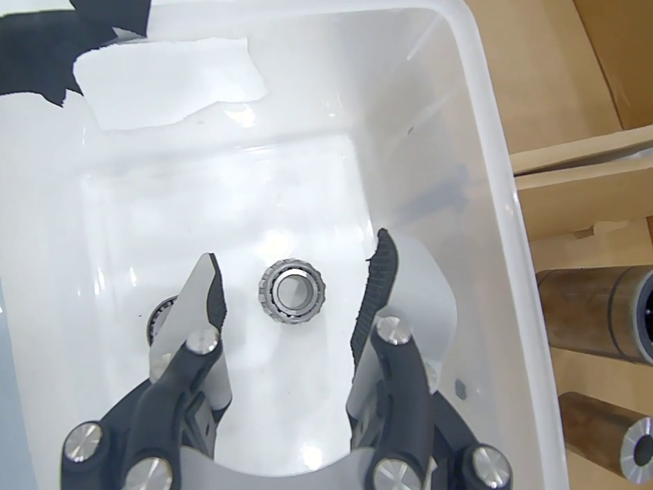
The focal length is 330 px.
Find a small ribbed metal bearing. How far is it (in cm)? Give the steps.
Pixel: (291, 291)
Opposite edges: (258, 291), (324, 291)
Size in pixels = 324 - 258 = 66 px
True size ≈ 3.7 cm
Distance = focal length × true size / size in pixels = 330 × 3.7 / 66 = 18.5 cm
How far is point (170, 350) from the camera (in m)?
0.088
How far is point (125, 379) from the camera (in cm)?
18.6
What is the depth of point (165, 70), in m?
0.125
